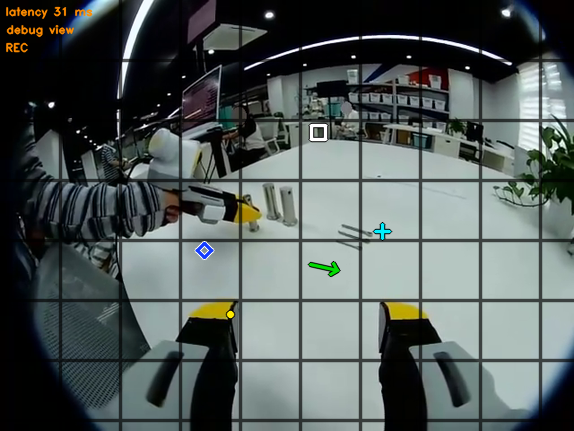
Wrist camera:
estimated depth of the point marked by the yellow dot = 118 mm.
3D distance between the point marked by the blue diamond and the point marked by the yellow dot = 194 mm.
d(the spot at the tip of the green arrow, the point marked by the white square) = 3994 mm.
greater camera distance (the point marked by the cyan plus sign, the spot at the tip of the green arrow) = The point marked by the cyan plus sign.
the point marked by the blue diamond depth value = 280 mm.
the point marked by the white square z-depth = 3714 mm.
